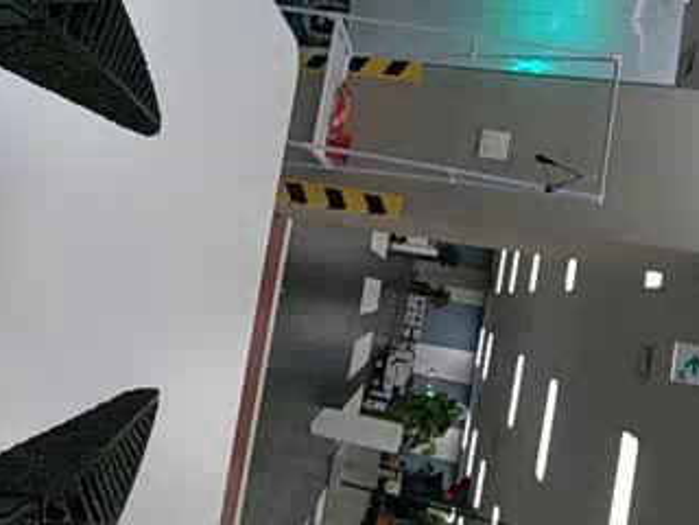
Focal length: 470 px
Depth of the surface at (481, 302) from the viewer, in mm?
13646
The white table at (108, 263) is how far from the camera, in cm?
32.6
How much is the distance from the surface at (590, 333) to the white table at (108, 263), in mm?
5500
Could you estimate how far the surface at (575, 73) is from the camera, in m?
2.031
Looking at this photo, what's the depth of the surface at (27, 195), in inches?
10.0
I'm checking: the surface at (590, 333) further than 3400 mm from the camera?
Yes.
